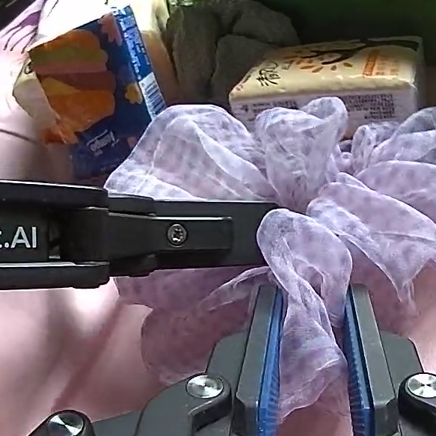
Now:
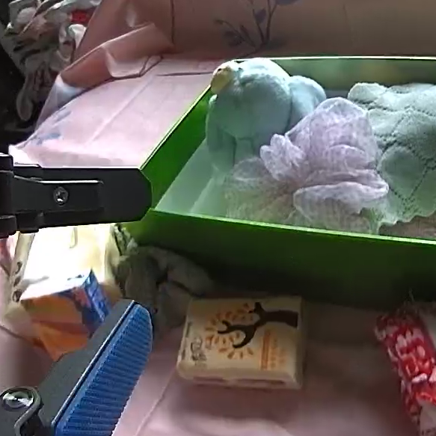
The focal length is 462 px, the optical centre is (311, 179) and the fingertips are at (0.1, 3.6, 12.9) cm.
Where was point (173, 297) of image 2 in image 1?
[239, 49]
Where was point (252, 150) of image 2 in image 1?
out of view
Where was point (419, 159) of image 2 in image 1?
out of view
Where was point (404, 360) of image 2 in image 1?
out of view
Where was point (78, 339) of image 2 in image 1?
[100, 97]
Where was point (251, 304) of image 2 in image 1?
[352, 40]
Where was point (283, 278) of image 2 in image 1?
[394, 24]
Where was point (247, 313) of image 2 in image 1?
[347, 43]
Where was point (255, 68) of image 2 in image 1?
out of view
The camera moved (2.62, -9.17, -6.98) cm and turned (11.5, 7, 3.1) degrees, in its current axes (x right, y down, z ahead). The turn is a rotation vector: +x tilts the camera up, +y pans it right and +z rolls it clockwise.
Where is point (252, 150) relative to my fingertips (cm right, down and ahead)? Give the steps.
Same point in image 1: out of view, so can't triangulate
Depth ≈ 35.1 cm
Right of the camera = (x − centre x) × depth / focal length = (252 − 311) × 35.1 / 462 = -4.5 cm
Down from the camera = (y − centre y) × depth / focal length = (150 − 179) × 35.1 / 462 = -2.2 cm
Offset = (right, down, depth) − fingertips = (-4.5, -2.2, 35.1) − (0.1, 3.6, 12.9) = (-4.6, -5.8, 22.2) cm
If I closed now, would that point be between the fingertips? no
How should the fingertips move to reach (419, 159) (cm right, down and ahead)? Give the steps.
Same point in image 1: out of view, so can't triangulate
Depth ≈ 30.6 cm
Right of the camera ≈ 7.4 cm
Down from the camera ≈ -1.4 cm
Offset = (right, down, depth) − fingertips = (7.4, -1.4, 30.6) − (0.1, 3.6, 12.9) = (7.3, -5.0, 17.7) cm
If I closed now, would that point be between the fingertips? no
